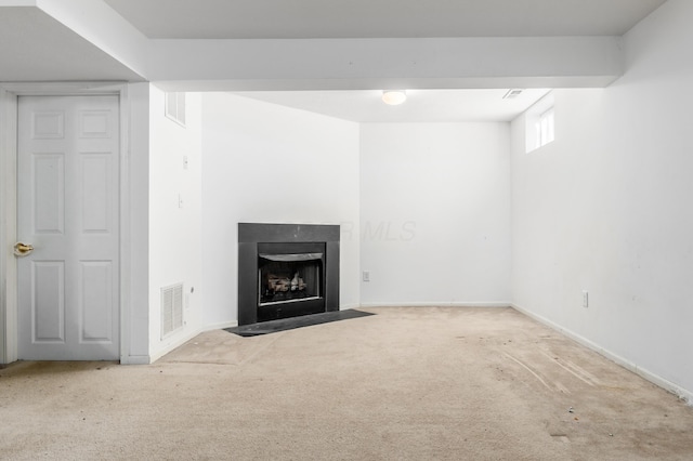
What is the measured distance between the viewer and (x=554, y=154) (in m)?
4.37

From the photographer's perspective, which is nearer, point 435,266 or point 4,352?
point 4,352

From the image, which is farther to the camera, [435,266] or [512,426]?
[435,266]

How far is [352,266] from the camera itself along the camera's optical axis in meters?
5.69

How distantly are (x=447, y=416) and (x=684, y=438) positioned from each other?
1.02 meters

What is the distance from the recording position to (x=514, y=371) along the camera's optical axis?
9.77 feet

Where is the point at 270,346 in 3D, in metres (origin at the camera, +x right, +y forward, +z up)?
(-0.62, 3.69, -0.95)

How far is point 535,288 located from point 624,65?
2.58m

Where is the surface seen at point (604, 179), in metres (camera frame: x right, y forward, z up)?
(1.94, 3.39, 0.39)

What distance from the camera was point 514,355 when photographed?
3.39 m

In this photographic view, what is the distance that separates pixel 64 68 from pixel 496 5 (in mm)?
2737

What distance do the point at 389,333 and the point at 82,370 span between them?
244cm

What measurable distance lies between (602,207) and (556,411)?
71.7 inches

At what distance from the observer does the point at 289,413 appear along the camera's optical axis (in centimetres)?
226

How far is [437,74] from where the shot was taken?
3.19 metres

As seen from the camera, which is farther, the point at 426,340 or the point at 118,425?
the point at 426,340

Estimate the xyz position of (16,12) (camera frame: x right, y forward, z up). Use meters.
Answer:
(-1.54, 2.12, 1.02)

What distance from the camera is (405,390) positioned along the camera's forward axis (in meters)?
2.61

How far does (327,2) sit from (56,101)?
2.10 m

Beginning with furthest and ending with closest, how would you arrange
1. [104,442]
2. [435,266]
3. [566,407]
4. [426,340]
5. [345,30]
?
[435,266] > [426,340] > [345,30] > [566,407] > [104,442]

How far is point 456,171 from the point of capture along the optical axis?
5867 millimetres

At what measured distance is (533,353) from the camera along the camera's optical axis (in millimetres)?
3461

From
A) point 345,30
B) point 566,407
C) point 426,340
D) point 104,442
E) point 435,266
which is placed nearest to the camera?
point 104,442
